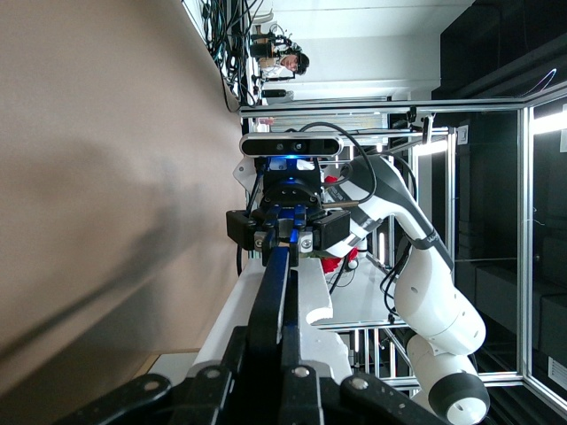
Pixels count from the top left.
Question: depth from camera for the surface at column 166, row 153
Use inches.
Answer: 19.2in.

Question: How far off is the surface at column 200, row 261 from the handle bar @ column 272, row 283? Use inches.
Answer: 20.1in.

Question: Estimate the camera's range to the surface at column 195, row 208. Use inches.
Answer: 25.1in.

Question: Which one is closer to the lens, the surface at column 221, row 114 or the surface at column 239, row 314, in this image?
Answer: The surface at column 239, row 314.

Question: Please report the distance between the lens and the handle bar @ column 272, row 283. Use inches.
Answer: 7.0in.

